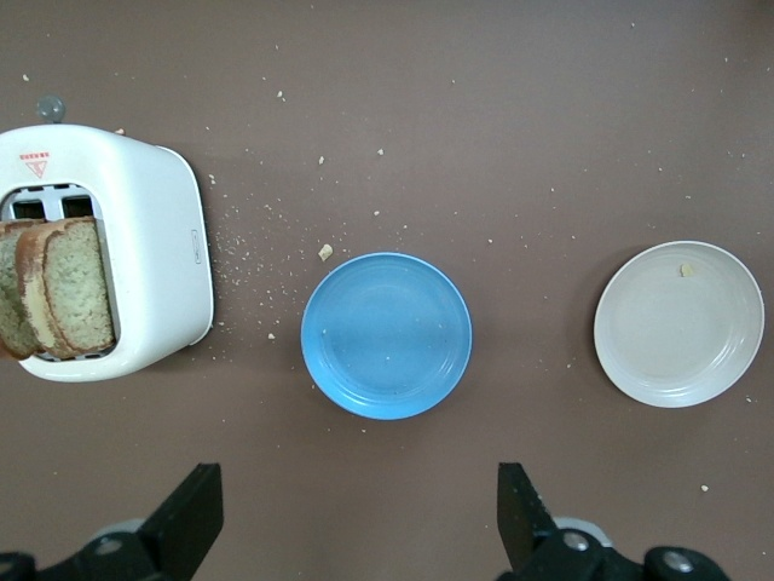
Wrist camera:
the white toaster at (61, 170) lateral side vs the fingertips: left
closest to claw, the blue plate at (385, 327) or the bread slice at (63, 289): the bread slice
the white toaster at (61, 170) forward offset from fingertips along the tool axis: 233 mm
